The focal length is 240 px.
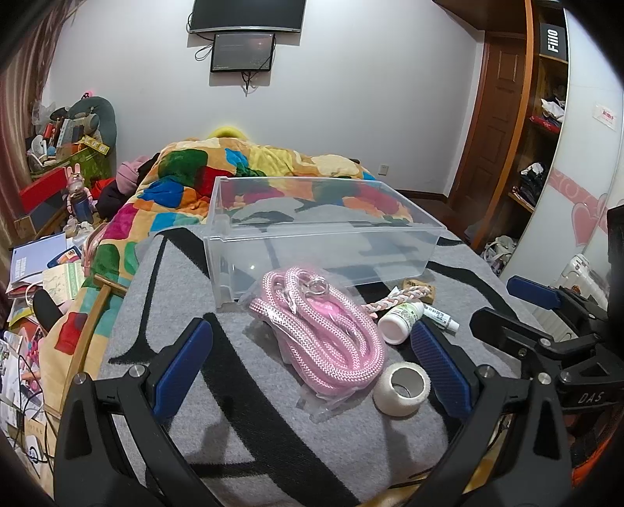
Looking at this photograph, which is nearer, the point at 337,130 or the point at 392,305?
the point at 392,305

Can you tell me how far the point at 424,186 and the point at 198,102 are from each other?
2.186 metres

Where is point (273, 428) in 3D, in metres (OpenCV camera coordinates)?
(-0.026, 0.117, 0.126)

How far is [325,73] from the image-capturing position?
1.357m

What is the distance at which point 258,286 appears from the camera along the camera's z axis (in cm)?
18.9

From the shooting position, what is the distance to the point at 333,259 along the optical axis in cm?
22.7

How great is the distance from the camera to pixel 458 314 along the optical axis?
0.232 meters

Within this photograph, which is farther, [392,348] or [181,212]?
[181,212]

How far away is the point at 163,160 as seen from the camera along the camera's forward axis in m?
0.597

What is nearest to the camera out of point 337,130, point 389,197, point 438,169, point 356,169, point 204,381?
point 204,381

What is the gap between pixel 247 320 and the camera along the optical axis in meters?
0.203

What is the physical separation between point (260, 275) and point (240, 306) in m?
0.036

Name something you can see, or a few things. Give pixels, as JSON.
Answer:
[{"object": "bagged pink rope", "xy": [320, 332]}]

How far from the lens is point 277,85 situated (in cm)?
134.3

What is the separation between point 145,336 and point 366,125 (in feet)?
6.431

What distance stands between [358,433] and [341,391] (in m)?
0.035

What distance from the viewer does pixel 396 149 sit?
1.888m

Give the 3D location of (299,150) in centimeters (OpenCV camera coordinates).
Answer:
(-9.5, -77.3, 170.2)
